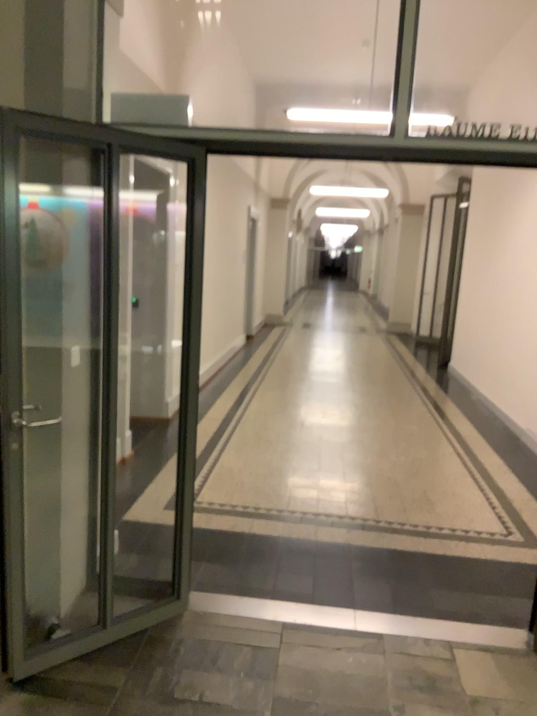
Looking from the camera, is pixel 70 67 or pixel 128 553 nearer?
pixel 70 67

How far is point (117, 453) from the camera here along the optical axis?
96.8 inches

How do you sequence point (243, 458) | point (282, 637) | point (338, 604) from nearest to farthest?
point (282, 637) < point (338, 604) < point (243, 458)

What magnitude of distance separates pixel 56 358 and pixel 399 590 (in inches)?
80.6

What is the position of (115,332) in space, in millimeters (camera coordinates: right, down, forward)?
(-596, -67, 2344)

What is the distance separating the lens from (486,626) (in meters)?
2.80

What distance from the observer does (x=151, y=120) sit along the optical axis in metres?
2.65

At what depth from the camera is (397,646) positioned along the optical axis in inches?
104

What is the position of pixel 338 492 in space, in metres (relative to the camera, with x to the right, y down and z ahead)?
(0.51, 1.02, 4.30)

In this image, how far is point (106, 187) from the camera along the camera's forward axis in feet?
7.47

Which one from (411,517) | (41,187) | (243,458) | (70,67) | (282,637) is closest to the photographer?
(41,187)

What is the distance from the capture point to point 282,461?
4777 millimetres

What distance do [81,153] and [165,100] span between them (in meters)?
0.60

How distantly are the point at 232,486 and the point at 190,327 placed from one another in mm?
1964

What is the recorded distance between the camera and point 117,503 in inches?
131

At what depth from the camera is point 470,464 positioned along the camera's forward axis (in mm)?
4898

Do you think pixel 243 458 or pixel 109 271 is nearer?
pixel 109 271

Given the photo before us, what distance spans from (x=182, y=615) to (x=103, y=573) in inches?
18.8

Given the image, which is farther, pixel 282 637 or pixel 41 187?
pixel 282 637

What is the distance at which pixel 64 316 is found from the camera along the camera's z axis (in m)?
2.50

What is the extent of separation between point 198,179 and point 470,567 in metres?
2.53

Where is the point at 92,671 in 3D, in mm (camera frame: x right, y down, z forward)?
(-697, 1277, 2391)

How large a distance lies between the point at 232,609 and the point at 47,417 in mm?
1249
